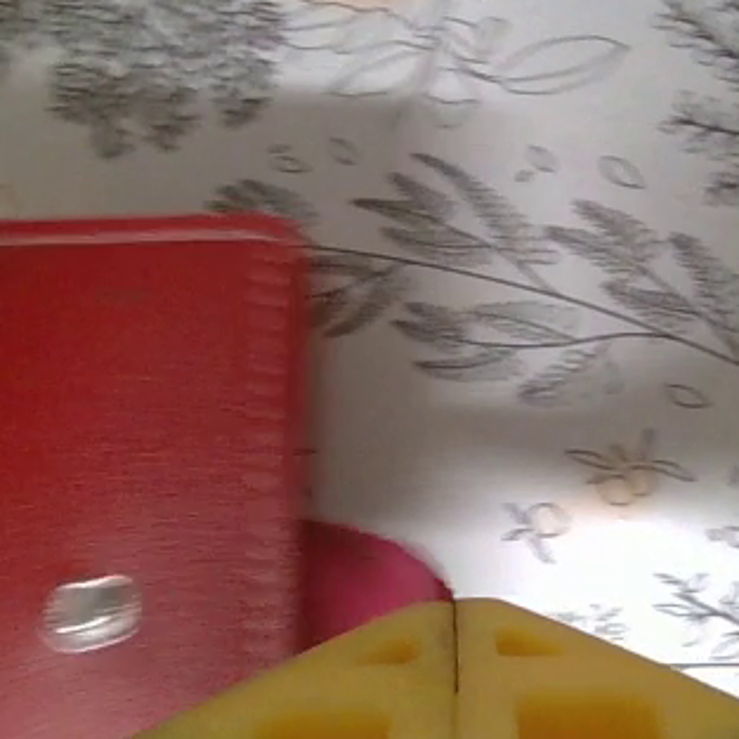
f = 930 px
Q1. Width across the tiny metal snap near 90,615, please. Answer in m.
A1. 0.011 metres.

